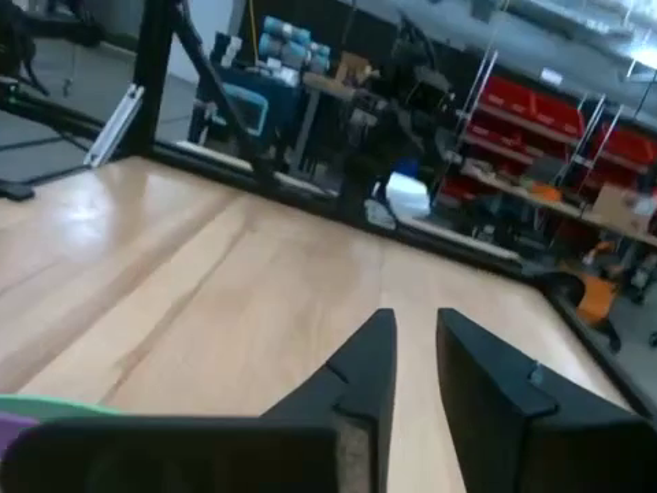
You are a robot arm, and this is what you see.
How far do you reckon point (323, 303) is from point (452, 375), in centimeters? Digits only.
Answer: 39.9
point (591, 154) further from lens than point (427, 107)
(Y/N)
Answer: Y
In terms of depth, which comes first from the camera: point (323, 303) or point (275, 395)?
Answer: point (275, 395)
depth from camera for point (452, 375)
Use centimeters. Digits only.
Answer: 8.6
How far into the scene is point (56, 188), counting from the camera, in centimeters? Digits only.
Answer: 54.2
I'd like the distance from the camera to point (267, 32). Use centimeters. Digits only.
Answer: 230.3
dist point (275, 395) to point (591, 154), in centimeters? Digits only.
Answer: 386.7
